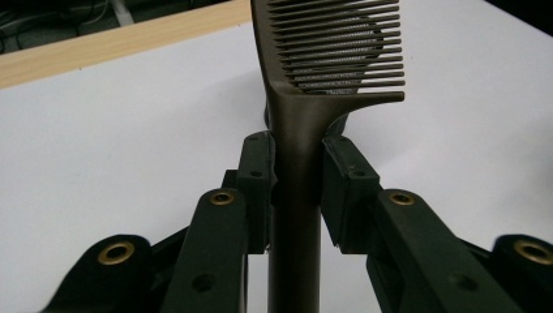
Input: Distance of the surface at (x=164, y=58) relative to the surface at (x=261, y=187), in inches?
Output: The direct distance between the surface at (x=261, y=187) and the surface at (x=164, y=58) works out to 12.4in.
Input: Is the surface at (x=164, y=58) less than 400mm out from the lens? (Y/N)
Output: Y
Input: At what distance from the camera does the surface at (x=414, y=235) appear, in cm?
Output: Looking through the camera, the surface at (x=414, y=235) is about 6.1cm away.
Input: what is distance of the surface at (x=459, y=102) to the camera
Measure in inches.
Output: The camera sees the surface at (x=459, y=102) at a depth of 12.6in.
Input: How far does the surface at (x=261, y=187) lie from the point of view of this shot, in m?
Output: From the lens, the surface at (x=261, y=187) is about 0.075m away.
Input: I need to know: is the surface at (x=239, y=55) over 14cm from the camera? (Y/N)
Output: Y
